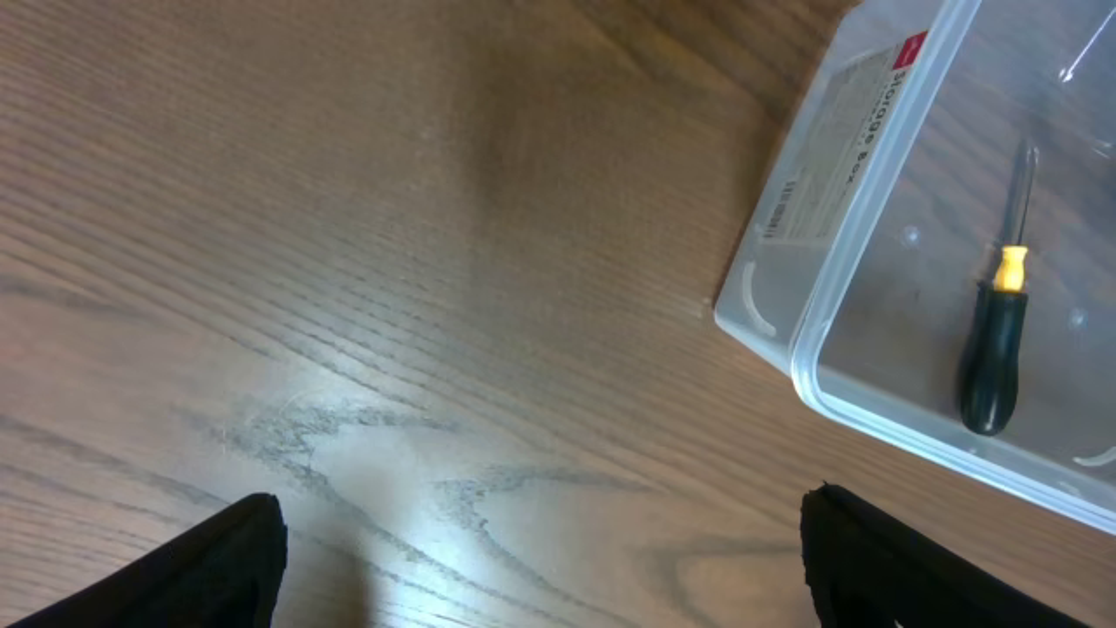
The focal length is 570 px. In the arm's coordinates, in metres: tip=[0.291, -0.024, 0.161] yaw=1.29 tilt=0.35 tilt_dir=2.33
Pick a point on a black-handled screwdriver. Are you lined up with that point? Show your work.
Black-handled screwdriver: at (989, 375)
Spot straight below the gripper: (493, 330)
Error right in the picture ≈ 0.257 m
Error up in the picture ≈ -0.026 m
Picture right, in the arm's axes = (cos(yaw), sin(yaw)) = (cos(1.29), sin(1.29)) = (0.277, 0.961)
Picture up, in the arm's axes = (-sin(yaw), cos(yaw)) = (-0.961, 0.277)
Move = error right * picture right + error up * picture up = 0.257 * (0.277, 0.961) + (-0.026) * (-0.961, 0.277) = (0.096, 0.240) m
Goal = tip + move = (0.291, -0.024) + (0.096, 0.240) = (0.387, 0.216) m
Distance to move = sqrt(0.096^2 + 0.240^2) = 0.258 m
Lined up (within 0.02 m)? 0.258 >= 0.02, so no
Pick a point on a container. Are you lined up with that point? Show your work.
Container: at (900, 267)
Spot straight below the gripper: (493, 330)
Error right in the picture ≈ 0.210 m
Error up in the picture ≈ 0.029 m
Picture right, in the arm's axes = (cos(yaw), sin(yaw)) = (cos(1.29), sin(1.29)) = (0.277, 0.961)
Picture up, in the arm's axes = (-sin(yaw), cos(yaw)) = (-0.961, 0.277)
Move = error right * picture right + error up * picture up = 0.210 * (0.277, 0.961) + 0.029 * (-0.961, 0.277) = (0.030, 0.210) m
Goal = tip + move = (0.291, -0.024) + (0.030, 0.210) = (0.321, 0.186) m
Distance to move = sqrt(0.030^2 + 0.210^2) = 0.212 m
Lined up (within 0.02 m)? 0.212 >= 0.02, so no
